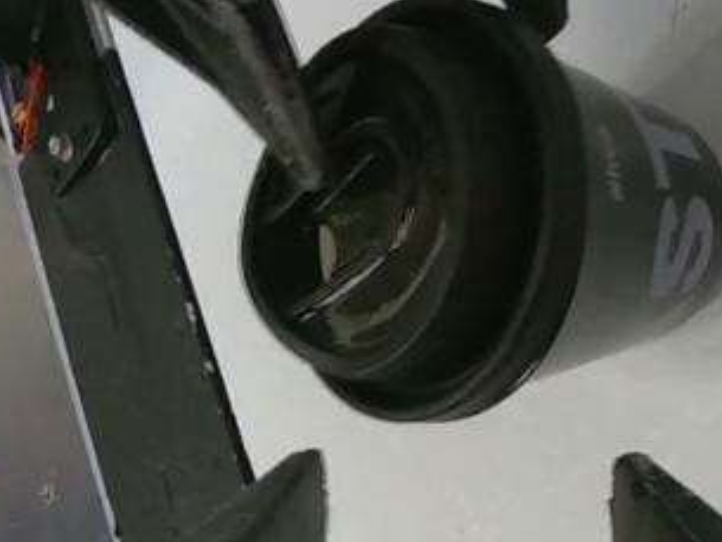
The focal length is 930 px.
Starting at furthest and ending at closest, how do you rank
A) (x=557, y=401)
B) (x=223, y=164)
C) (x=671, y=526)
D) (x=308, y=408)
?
(x=223, y=164), (x=308, y=408), (x=557, y=401), (x=671, y=526)

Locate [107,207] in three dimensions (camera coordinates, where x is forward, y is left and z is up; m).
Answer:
(0.492, 0.126, 0.031)

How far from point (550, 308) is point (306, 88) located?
64mm

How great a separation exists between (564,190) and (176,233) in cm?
30.7

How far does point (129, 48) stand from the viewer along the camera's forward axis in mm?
479

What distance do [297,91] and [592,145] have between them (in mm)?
57

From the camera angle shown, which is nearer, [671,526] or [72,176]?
[671,526]

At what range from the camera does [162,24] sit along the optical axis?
202mm

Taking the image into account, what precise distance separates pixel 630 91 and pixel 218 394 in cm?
23.9

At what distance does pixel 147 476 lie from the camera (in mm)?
469

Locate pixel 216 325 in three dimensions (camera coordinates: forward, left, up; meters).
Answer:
(0.427, 0.064, -0.025)

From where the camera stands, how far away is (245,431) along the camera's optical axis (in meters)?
0.411

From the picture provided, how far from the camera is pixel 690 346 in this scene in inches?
9.85

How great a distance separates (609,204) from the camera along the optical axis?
17.8 centimetres

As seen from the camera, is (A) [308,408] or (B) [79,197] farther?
(B) [79,197]

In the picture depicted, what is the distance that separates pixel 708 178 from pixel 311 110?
0.104 metres

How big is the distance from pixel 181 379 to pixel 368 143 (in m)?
0.279

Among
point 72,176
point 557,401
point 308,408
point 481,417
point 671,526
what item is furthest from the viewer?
point 72,176

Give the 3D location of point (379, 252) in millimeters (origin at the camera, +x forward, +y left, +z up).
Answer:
(183, -4, 3)

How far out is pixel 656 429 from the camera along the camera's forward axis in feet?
0.846

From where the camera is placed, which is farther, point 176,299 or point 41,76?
point 41,76

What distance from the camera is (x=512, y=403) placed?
299 millimetres

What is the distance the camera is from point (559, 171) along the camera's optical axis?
0.167 meters
